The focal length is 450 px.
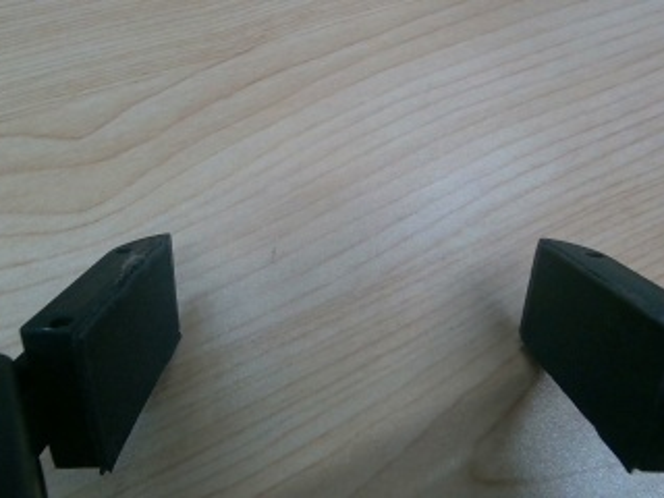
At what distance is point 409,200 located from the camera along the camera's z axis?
0.392ft

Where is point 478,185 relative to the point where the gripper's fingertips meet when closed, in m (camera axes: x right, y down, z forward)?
(0.035, -0.025, 0.009)

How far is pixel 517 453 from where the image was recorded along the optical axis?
9.4 centimetres

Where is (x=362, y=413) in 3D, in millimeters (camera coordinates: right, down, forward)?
(6, 35, 97)

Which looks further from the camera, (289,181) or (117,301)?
(289,181)

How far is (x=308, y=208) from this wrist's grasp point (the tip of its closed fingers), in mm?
21

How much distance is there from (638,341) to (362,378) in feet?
0.171

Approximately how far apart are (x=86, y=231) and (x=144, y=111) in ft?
0.134

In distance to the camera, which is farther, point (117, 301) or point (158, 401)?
point (158, 401)

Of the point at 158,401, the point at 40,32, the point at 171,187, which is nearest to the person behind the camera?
the point at 158,401

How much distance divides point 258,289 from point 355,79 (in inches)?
2.87

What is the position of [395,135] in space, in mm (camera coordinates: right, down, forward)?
(18, -32, 129)

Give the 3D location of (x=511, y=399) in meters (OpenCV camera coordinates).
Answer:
(0.039, 0.033, 0.099)

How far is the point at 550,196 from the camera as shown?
0.402 ft

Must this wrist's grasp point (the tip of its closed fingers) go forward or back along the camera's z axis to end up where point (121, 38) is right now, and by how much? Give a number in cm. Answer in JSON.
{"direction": "forward", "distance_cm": 2.8}

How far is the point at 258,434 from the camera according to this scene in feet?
0.307

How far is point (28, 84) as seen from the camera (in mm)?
131

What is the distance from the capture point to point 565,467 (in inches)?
3.69

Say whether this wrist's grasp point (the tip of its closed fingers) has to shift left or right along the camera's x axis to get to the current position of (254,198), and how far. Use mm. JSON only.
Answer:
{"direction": "left", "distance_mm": 24}

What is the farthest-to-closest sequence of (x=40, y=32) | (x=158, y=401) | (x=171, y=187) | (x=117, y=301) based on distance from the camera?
1. (x=40, y=32)
2. (x=171, y=187)
3. (x=158, y=401)
4. (x=117, y=301)

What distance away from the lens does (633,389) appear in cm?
7.0

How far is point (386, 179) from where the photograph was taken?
0.400 feet

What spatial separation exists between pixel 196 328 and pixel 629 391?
8.3 cm

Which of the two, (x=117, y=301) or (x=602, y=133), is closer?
(x=117, y=301)

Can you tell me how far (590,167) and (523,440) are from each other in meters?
0.077

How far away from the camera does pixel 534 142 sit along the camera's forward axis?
0.130 meters

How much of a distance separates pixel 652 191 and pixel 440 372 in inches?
3.09
